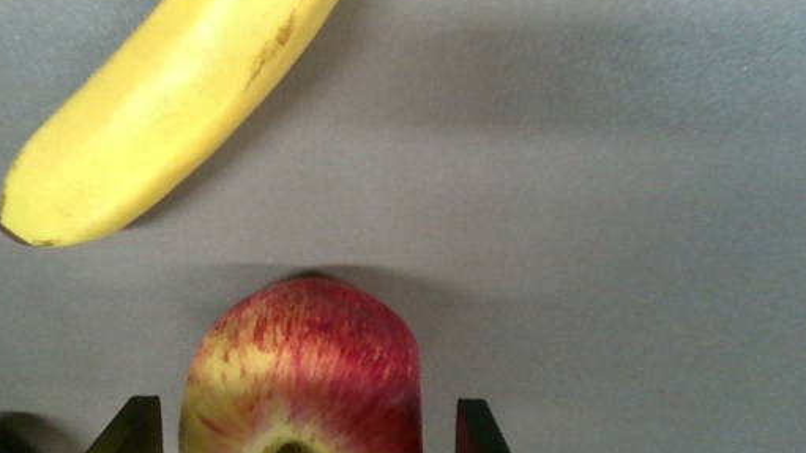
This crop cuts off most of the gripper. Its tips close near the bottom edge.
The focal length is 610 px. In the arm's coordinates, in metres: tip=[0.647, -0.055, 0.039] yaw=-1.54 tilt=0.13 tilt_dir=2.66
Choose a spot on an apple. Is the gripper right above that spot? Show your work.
Apple: pixel (300, 417)
Going straight down, the gripper lands at: (307, 441)
Offset right in the picture ≈ 0.002 m
Offset up in the picture ≈ 0.017 m
Picture right, in the arm's axes = (cos(yaw), sin(yaw)) = (cos(-1.54), sin(-1.54)) = (0.031, -1.000)
Picture up, in the arm's axes = (-sin(yaw), cos(yaw)) = (1.000, 0.031)
Move = offset right · picture right + offset up · picture up = 0.002 · (0.031, -1.000) + 0.017 · (1.000, 0.031) = (0.017, -0.001) m
Goal = tip + move = (0.647, -0.055) + (0.017, -0.001) = (0.664, -0.056) m
Distance to move = √(0.017² + (-0.001)²) = 0.017 m
Lined up (within 0.02 m)? 0.017 < 0.02, so yes
